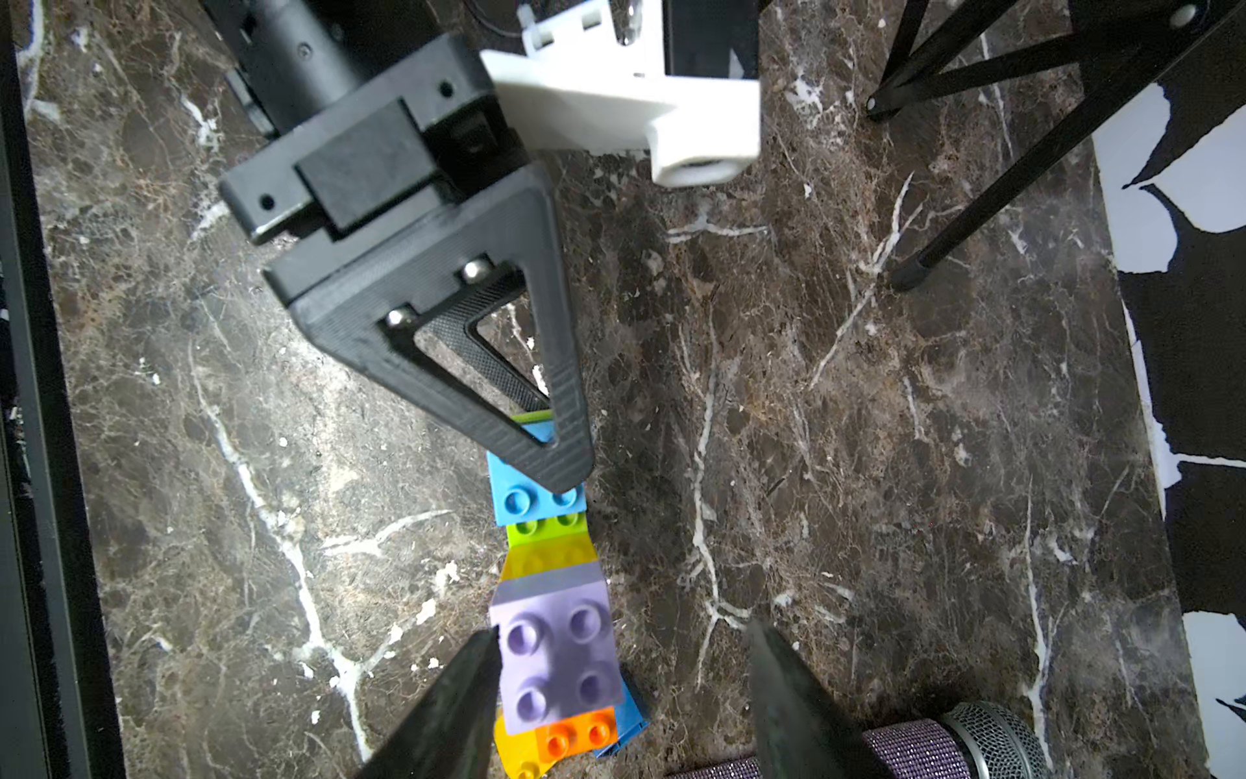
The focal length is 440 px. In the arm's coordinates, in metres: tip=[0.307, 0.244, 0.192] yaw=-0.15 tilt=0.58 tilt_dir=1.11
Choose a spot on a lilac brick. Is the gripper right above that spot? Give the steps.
Lilac brick: at (559, 647)
Spot straight below the gripper: (600, 602)
Gap right in the image ≈ -0.011 m
Gap up in the image ≈ -0.011 m
Image right, in the arm's axes = (cos(yaw), sin(yaw)) = (cos(-0.15), sin(-0.15)) = (0.989, -0.149)
Image up, in the arm's axes = (-sin(yaw), cos(yaw)) = (0.149, 0.989)
Move = gap right × image right + gap up × image up = -0.011 × (0.989, -0.149) + (-0.011) × (0.149, 0.989) = (-0.013, -0.009) m
Target = tip + move = (0.307, 0.244) + (-0.013, -0.009) = (0.294, 0.235) m
Length of the move = √((-0.013)² + (-0.009)²) = 0.016 m
Lined up (within 0.02 m)? 0.016 < 0.02, so yes
